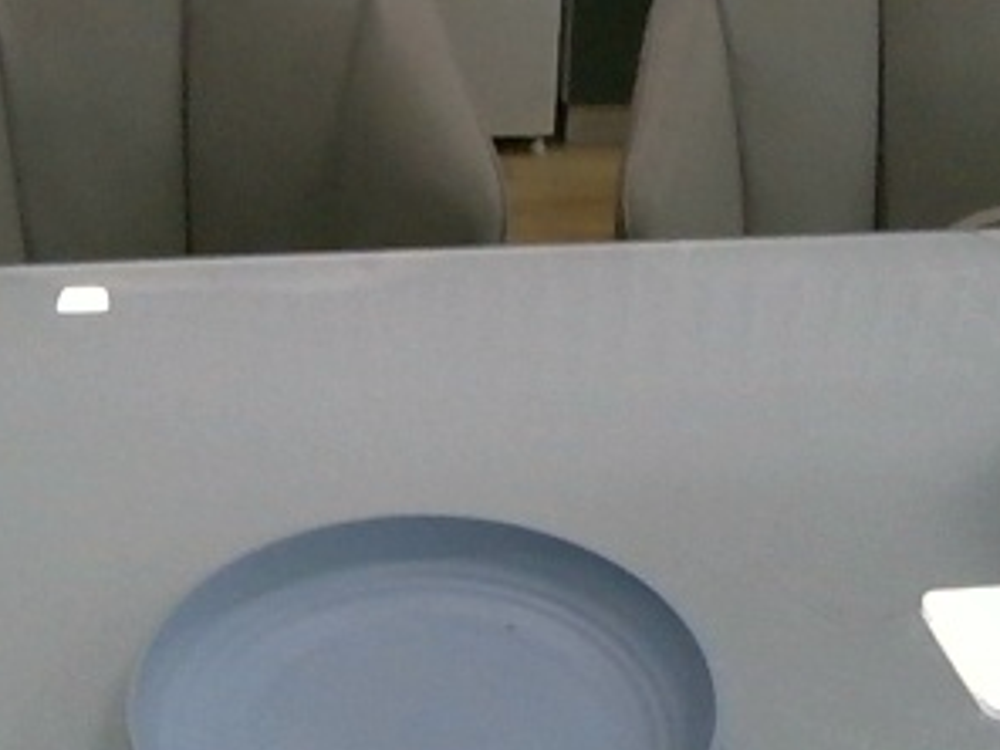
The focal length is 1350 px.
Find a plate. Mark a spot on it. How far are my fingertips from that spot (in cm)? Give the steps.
Where the fingertips would meet: pixel (488, 733), depth ≈ 10.2 cm
Plate: pixel (427, 707), depth ≈ 47.7 cm
Ahead = object depth − fingertip depth = 47.7 − 10.2 = 37.5 cm
Right of the fingertips ≈ 1.1 cm
Down from the fingertips ≈ 7.0 cm
Total distance = √(ahead² + right² + down²) = √(37.5² + 1.1² + 7.0²) = 38.2 cm
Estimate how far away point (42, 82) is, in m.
1.001
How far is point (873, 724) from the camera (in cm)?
46.9
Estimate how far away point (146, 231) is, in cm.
103.1
